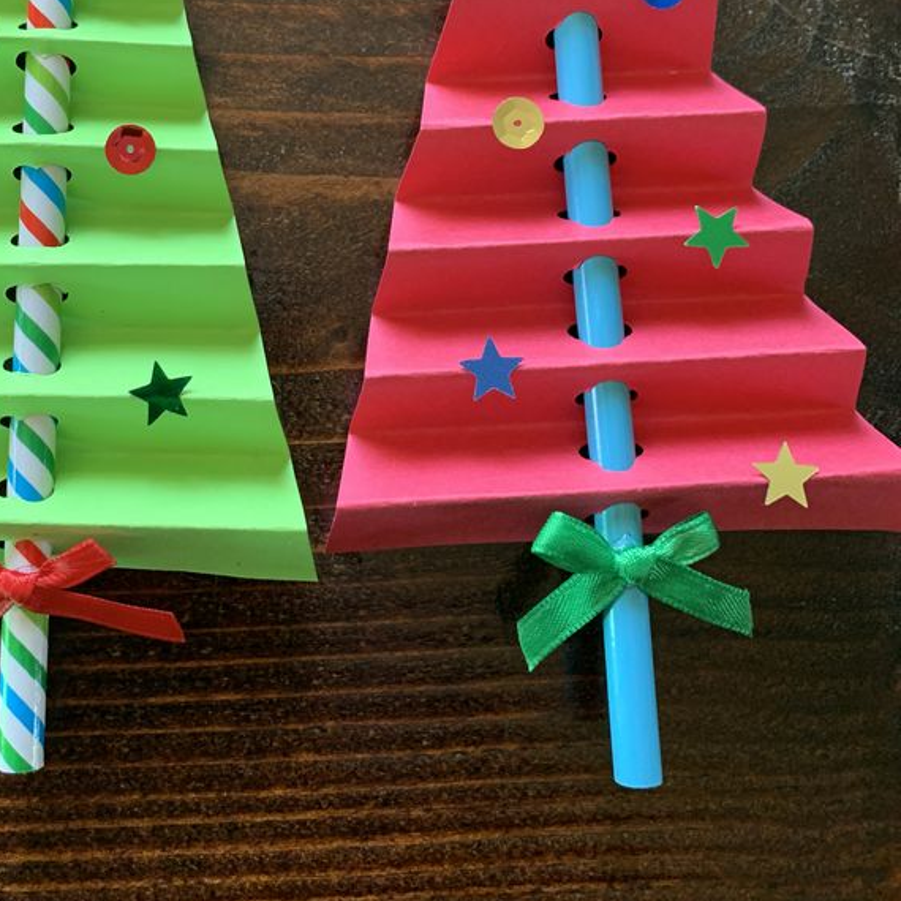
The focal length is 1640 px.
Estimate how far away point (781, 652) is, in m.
0.28
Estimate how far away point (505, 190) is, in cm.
27.2
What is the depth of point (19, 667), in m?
0.25
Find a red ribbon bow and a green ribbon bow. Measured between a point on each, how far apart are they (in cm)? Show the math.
Red ribbon bow: pixel (30, 593), depth ~ 24.8 cm
Green ribbon bow: pixel (622, 574), depth ~ 25.4 cm
Difference across the image ~ 9.1 cm
Depth difference = 25.4 - 24.8 = 0.6 cm
Distance = sqrt(difference across the image**2 + depth difference**2) = sqrt(9.1**2 + 0.6**2) = 9.1 cm
